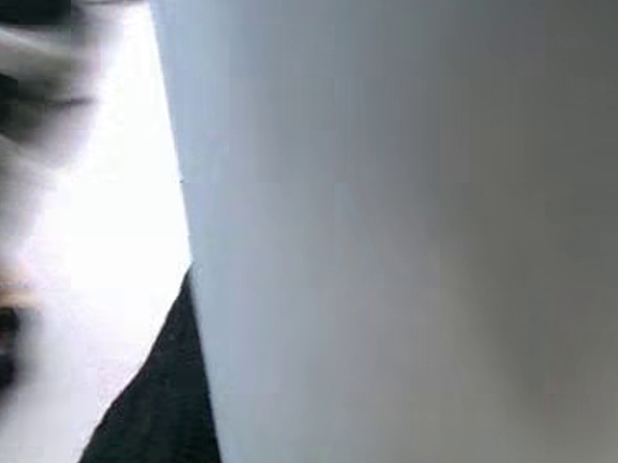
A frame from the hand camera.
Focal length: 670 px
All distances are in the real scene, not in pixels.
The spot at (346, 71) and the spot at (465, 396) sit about 3.0 cm from each other.
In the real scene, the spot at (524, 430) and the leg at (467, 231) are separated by 2.2 cm, point to point.
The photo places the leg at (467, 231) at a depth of 5.0 cm.
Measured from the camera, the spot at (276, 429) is 6.6 cm away.
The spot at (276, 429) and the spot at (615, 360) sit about 3.3 cm from each other.
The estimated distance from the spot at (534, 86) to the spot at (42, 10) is 20.6 cm.
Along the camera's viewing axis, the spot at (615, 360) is 5.6 cm out.
